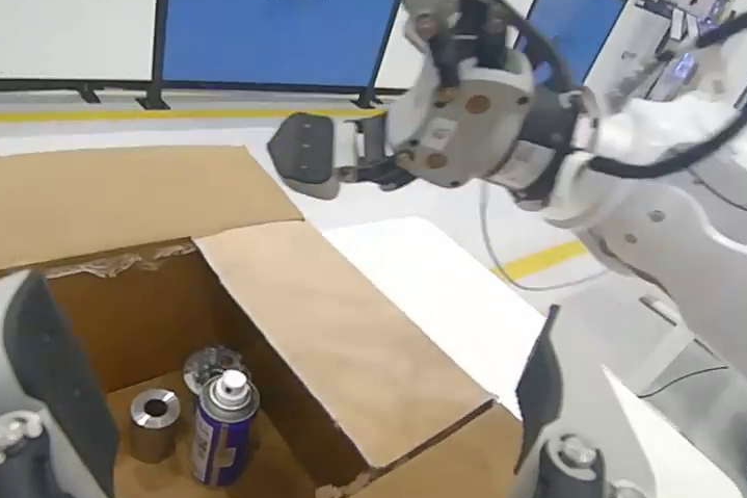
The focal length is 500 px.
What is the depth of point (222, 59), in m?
2.599
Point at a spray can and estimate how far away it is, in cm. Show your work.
Position in the image: (227, 405)
Edges: (194, 422), (249, 432)
Apparent size = sqrt((249 - 194)^2 + (432 - 422)^2) = 56 px
Actual size: about 4.1 cm
Depth = focal length * actual size / apparent size = 500 * 4.1 / 56 = 36.6 cm
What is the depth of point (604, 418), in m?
0.091
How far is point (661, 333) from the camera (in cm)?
200.6
